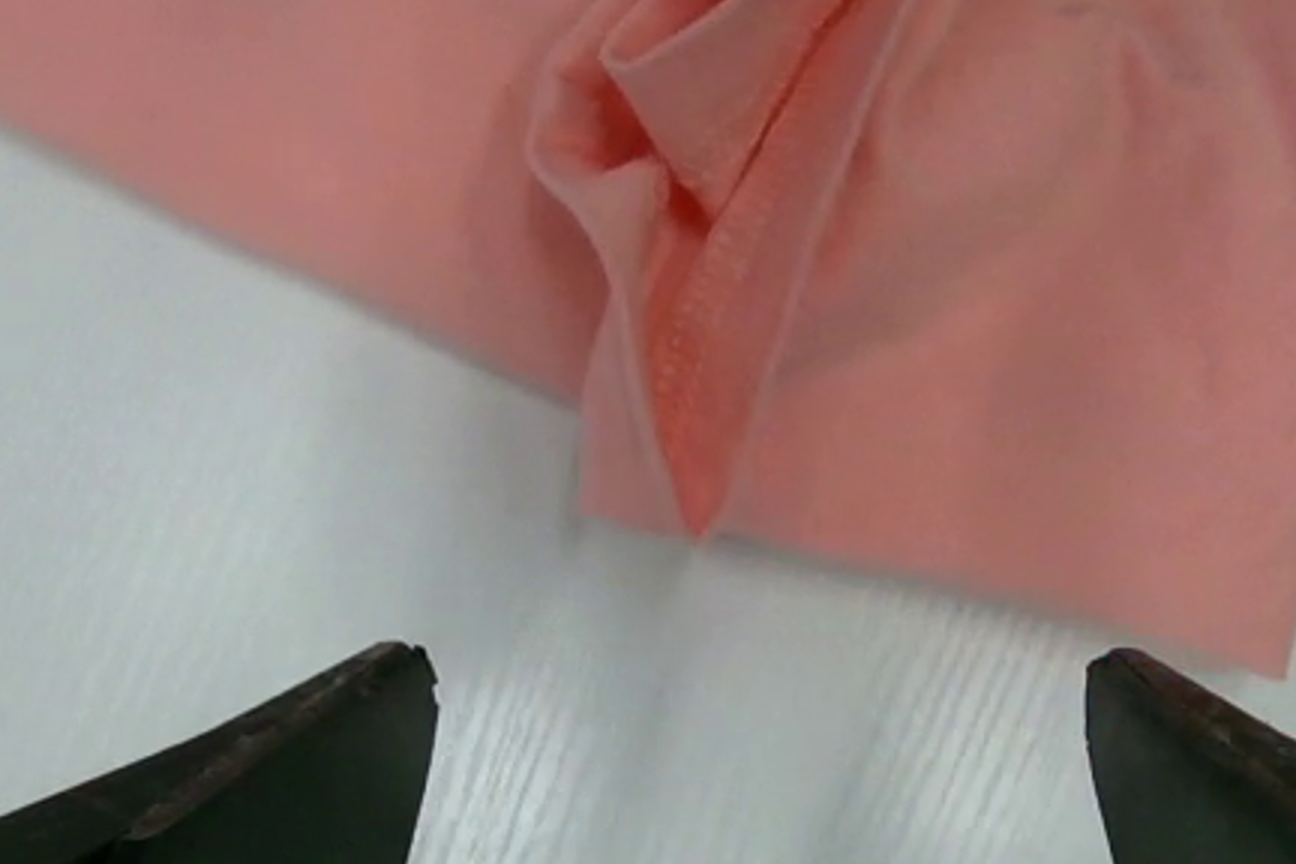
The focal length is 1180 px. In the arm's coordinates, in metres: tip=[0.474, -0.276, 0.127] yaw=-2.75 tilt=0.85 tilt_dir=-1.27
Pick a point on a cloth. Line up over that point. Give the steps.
Cloth: at (940, 169)
Spot straight below the gripper: (732, 590)
Gap right in the image ≈ 0.041 m
Gap up in the image ≈ 0.085 m
Image right, in the arm's axes = (cos(yaw), sin(yaw)) = (cos(-2.75), sin(-2.75)) = (-0.924, -0.382)
Image up, in the arm's axes = (-sin(yaw), cos(yaw)) = (0.382, -0.924)
Move = gap right × image right + gap up × image up = 0.041 × (-0.924, -0.382) + 0.085 × (0.382, -0.924) = (-0.005, -0.094) m
New position = tip + move = (0.474, -0.276) + (-0.005, -0.094) = (0.469, -0.370) m
Length of the move = √((-0.005)² + (-0.094)²) = 0.094 m
Lined up already (within 0.02 m)? 0.094 ≥ 0.02, so no
